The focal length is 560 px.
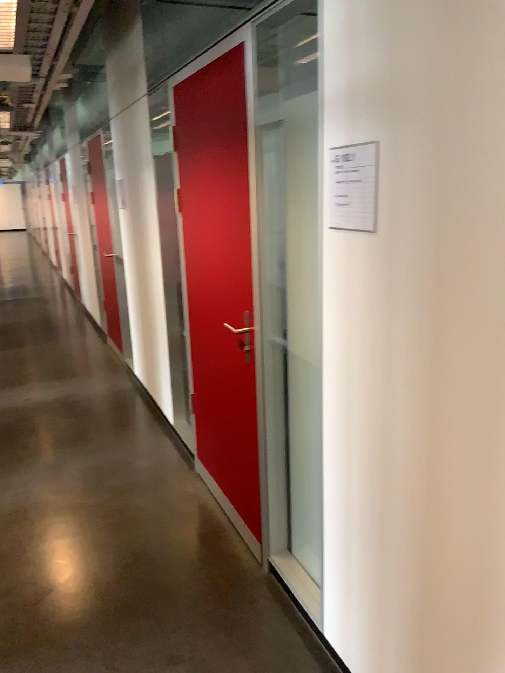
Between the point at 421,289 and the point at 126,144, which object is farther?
the point at 126,144

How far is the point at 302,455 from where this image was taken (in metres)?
2.19

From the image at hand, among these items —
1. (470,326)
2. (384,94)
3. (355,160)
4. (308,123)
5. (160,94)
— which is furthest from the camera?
(160,94)

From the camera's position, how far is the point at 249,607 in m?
2.21

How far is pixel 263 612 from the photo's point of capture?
2.18 meters

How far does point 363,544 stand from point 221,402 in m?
1.23

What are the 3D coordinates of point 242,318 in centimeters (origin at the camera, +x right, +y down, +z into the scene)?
(-4, -5, 232)

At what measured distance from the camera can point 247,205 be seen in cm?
212

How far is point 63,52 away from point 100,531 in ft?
8.04

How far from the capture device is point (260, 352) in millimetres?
2156

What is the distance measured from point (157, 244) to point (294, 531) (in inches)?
84.2

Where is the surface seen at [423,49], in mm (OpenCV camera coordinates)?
(355, -577, 1159)

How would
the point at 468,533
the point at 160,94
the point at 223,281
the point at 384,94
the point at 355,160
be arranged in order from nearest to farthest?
the point at 468,533 < the point at 384,94 < the point at 355,160 < the point at 223,281 < the point at 160,94

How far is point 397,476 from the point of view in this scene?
144cm

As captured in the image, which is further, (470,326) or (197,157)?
(197,157)

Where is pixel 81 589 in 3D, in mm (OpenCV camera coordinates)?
(-708, 1083, 2338)

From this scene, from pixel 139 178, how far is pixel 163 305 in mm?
858

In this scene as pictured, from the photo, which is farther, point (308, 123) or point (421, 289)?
point (308, 123)

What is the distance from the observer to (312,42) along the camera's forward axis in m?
1.81

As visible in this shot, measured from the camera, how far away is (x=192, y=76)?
2533 mm

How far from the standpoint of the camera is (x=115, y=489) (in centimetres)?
311

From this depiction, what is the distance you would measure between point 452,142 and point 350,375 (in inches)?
28.1

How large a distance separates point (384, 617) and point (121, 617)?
3.65 ft
